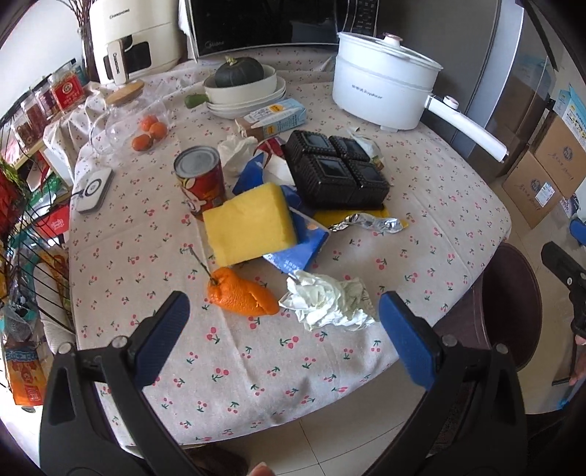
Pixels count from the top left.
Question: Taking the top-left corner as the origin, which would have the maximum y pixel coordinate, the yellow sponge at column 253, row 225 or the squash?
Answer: the yellow sponge

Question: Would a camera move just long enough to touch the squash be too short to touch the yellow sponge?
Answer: no

